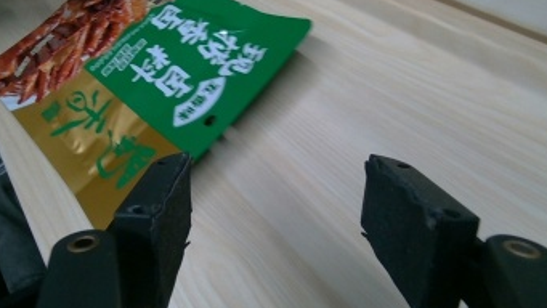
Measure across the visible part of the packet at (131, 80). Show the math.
Real span ≈ 16.3 cm
Opposite edges: (42, 150), (233, 1)
Span in the image = √((233 - 42)² + (150 - 1)²) = 242 px
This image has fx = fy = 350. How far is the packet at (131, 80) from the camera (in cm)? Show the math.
Depth = focal length · real span / span in the image = 350 · 16.3 / 242 = 23.6 cm
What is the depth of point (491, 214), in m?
0.146
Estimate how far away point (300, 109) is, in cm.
19.6
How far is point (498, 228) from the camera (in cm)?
14.3
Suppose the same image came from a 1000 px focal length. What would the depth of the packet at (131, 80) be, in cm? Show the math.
Depth = focal length · real span / span in the image = 1000 · 16.3 / 242 = 67.4 cm
